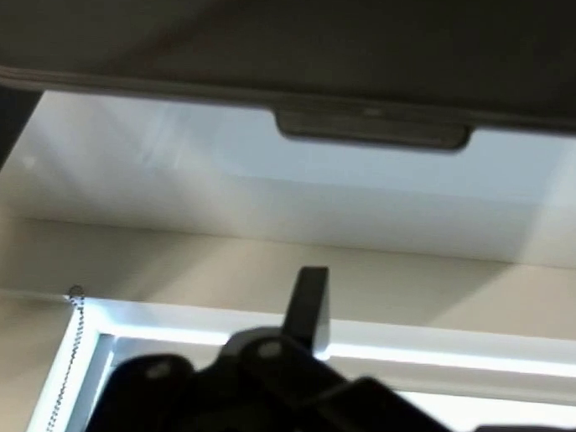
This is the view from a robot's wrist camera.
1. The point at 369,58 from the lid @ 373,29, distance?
0.8 centimeters
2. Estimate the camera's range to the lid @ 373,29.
15.3 centimeters
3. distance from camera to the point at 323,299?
13.9 centimeters
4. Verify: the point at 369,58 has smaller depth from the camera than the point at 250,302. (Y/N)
Y
